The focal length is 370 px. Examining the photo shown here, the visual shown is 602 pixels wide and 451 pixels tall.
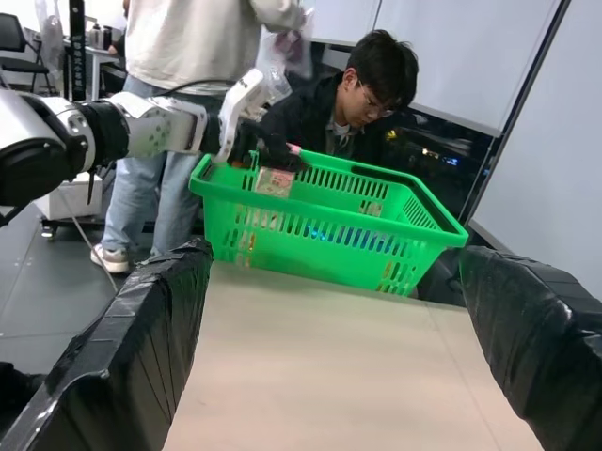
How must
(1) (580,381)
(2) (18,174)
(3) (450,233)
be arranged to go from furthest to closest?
(3) (450,233) → (2) (18,174) → (1) (580,381)

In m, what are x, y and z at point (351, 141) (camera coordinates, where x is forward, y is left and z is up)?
(1.006, -0.148, 0.230)

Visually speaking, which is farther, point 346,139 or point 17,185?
point 346,139

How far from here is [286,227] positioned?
1.832 ft

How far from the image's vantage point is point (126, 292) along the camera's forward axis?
0.07 m

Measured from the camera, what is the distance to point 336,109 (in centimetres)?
94.0

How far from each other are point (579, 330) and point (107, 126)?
371 mm

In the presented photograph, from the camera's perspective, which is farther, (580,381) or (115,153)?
(115,153)

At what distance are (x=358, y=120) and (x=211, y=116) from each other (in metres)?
0.56

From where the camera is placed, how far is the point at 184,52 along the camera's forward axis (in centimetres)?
104.5

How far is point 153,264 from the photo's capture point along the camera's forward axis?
0.08 m

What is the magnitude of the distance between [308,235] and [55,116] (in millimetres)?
358

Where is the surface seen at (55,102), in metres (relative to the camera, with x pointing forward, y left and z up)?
(0.303, 0.200, 0.102)

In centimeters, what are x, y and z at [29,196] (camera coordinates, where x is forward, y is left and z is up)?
(27.6, 20.1, 2.2)

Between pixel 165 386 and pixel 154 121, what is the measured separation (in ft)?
1.20

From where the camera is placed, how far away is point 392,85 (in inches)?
34.17

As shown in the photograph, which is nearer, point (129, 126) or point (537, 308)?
point (537, 308)

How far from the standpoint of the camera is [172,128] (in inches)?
16.09

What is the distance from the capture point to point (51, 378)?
0.201 ft

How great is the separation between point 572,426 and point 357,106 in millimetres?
912

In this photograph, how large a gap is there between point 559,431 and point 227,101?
451mm

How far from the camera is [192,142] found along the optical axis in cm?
43.9

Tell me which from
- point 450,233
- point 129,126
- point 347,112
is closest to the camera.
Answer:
point 129,126
